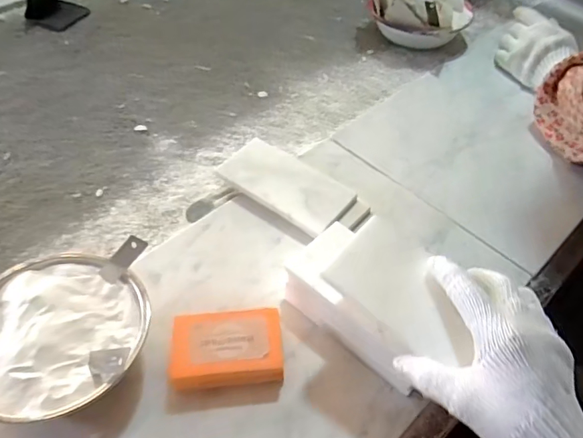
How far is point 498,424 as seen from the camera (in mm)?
283

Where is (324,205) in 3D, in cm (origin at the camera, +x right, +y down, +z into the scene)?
(3.8, -1.3, 52.3)

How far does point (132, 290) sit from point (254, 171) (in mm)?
195

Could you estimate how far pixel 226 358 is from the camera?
1.280ft

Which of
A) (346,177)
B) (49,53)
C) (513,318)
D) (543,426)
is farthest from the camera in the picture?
(49,53)

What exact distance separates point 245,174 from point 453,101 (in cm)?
34.5

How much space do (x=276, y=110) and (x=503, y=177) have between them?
1.040ft

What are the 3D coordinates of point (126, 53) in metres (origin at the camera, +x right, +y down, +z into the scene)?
(-0.247, -0.247, 0.758)

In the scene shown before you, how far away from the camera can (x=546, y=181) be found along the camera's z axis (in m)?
0.583

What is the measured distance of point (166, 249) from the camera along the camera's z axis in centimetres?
49.0

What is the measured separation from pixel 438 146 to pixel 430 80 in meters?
0.163

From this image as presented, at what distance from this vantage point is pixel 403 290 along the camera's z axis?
36.7cm

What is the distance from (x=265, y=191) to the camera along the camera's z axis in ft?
1.723

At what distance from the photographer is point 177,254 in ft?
1.608

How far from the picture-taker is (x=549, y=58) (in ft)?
2.264

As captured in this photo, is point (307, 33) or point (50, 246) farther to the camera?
point (307, 33)

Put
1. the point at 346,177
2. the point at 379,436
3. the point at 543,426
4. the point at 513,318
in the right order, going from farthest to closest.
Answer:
the point at 346,177 > the point at 379,436 > the point at 513,318 > the point at 543,426

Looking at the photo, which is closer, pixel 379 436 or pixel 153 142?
pixel 379 436

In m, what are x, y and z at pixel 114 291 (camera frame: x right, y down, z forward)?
(-0.154, 0.065, 0.421)

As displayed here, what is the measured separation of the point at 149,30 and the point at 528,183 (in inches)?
24.44

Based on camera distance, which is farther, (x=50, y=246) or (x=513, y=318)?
(x=50, y=246)

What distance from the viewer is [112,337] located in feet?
1.290

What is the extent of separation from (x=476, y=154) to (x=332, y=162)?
18.8cm
